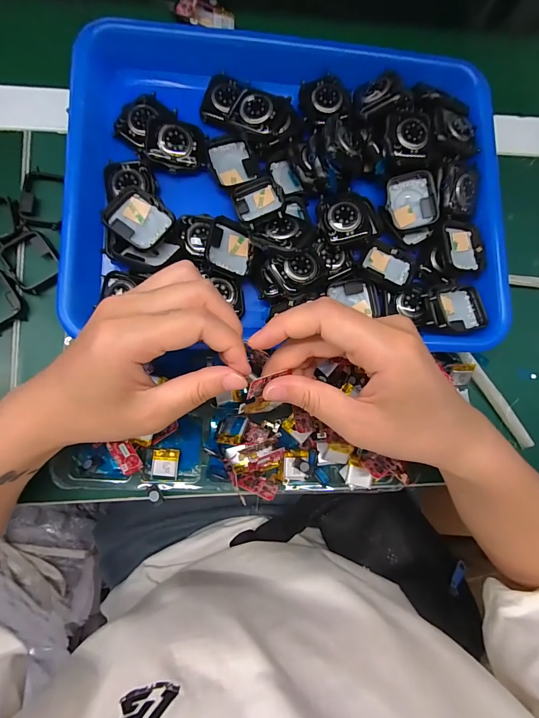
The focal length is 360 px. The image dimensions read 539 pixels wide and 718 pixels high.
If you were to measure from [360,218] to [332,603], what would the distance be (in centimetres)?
28.1

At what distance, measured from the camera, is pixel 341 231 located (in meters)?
0.27

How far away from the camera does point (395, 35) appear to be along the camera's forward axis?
1.66m

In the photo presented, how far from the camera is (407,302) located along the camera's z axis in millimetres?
277

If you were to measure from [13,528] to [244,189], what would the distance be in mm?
826

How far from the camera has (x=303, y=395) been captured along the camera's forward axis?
0.633 ft

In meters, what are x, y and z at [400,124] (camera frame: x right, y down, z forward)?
(0.098, -0.175, 0.268)

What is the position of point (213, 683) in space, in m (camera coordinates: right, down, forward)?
(-0.030, 0.172, 0.190)

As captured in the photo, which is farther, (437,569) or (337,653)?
(437,569)

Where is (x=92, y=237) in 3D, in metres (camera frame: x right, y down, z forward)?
(-0.128, -0.087, 0.258)

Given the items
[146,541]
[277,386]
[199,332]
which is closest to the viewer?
[199,332]

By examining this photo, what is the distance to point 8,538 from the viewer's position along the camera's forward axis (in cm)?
72.5

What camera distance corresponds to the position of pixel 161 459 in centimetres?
26.5

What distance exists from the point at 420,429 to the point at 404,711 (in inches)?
5.60

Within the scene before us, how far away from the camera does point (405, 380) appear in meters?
0.17

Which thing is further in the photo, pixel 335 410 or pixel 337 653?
pixel 337 653

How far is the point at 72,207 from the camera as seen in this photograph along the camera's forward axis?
24.8cm

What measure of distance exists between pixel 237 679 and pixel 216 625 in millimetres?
38

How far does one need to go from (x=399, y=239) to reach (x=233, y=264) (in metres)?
0.13

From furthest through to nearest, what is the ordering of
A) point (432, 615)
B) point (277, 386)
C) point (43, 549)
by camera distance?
point (43, 549) → point (432, 615) → point (277, 386)

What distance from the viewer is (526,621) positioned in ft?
0.76

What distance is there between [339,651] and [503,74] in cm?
199.9

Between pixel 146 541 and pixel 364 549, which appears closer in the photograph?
pixel 364 549
